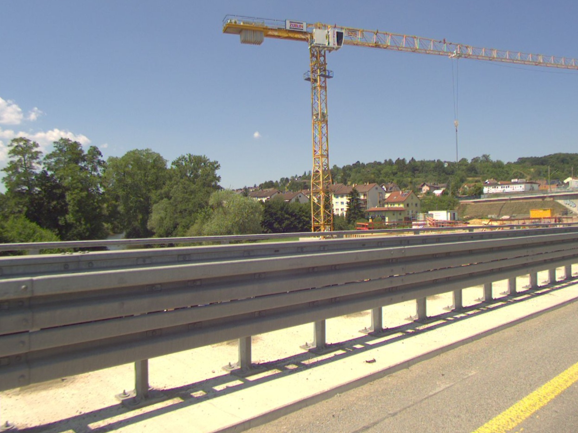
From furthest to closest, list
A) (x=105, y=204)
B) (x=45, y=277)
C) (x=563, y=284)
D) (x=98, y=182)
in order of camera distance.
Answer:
(x=98, y=182) > (x=105, y=204) > (x=45, y=277) > (x=563, y=284)

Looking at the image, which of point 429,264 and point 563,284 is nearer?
point 429,264

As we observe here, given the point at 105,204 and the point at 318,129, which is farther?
the point at 105,204

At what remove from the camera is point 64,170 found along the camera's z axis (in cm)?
6299

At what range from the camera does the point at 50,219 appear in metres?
62.8

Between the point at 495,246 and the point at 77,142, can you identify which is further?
the point at 77,142

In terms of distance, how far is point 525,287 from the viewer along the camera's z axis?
28.8 ft

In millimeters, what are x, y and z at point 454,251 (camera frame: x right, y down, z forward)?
(2249, 459, 6398)

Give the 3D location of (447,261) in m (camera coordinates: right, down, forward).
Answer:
(2.07, 0.56, 6.12)

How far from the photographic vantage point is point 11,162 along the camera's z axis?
207 feet

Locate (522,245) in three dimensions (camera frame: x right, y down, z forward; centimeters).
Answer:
(394, 46, 797)

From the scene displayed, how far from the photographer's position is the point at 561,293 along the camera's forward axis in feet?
26.8

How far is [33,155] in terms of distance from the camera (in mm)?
63165

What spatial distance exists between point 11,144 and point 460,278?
228 feet

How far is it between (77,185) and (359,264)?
65549mm

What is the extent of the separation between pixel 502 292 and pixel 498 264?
1343 millimetres

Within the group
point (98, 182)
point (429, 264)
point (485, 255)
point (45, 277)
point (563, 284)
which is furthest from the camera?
point (98, 182)

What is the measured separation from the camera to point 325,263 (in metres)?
4.57

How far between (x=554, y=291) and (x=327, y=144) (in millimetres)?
55032

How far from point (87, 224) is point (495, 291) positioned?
63694mm

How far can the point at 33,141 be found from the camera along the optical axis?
64.0 meters

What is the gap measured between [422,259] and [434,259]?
0.23 m

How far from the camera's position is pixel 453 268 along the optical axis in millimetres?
6191
